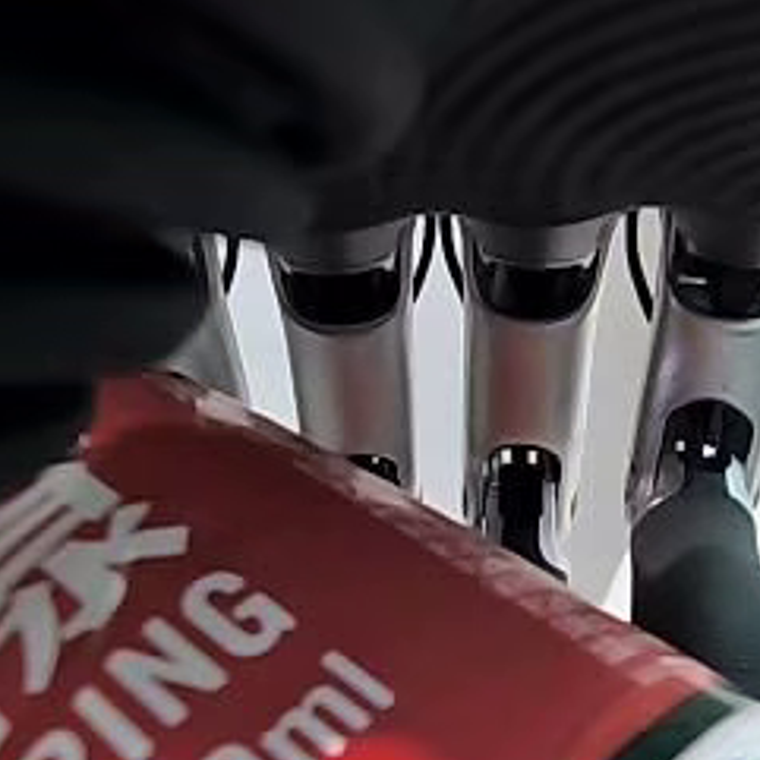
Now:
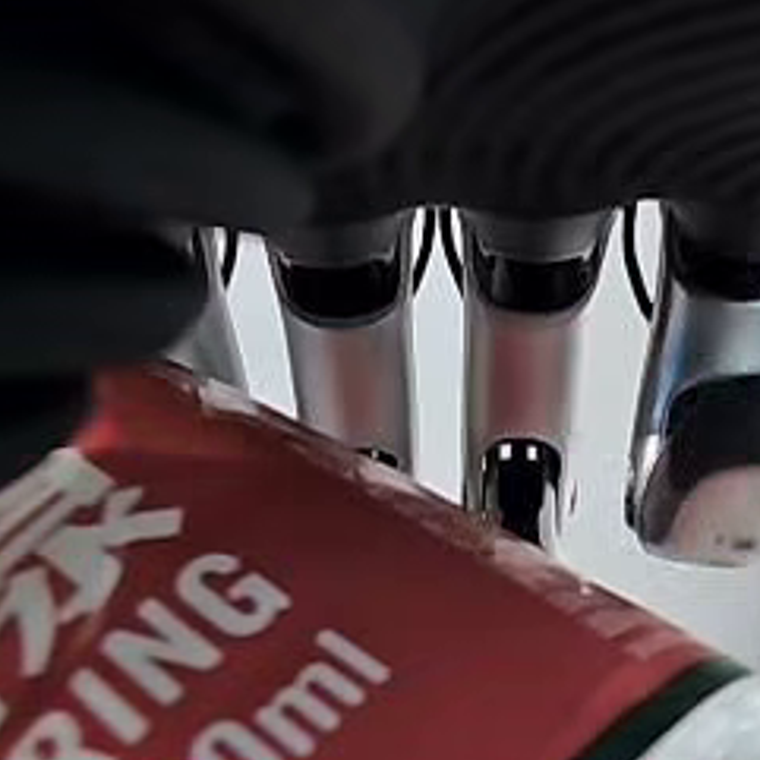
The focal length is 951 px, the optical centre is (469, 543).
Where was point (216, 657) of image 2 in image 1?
moved
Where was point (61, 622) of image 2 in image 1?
moved
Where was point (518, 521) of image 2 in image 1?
on the gripper
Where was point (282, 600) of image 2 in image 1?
moved
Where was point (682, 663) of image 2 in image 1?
on the gripper
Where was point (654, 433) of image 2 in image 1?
on the gripper
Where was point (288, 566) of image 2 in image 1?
on the gripper
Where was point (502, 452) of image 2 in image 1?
on the gripper
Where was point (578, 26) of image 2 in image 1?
on the gripper
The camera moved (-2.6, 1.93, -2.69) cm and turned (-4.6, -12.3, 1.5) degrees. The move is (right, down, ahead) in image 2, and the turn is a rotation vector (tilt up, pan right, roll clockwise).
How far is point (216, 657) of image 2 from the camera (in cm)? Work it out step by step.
Match in image 1: it moved, so can't triangulate
Depth by eye ≈ 6.9 cm
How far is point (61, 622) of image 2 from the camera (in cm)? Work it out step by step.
Match in image 1: it moved, so can't triangulate
Depth by eye ≈ 7.1 cm
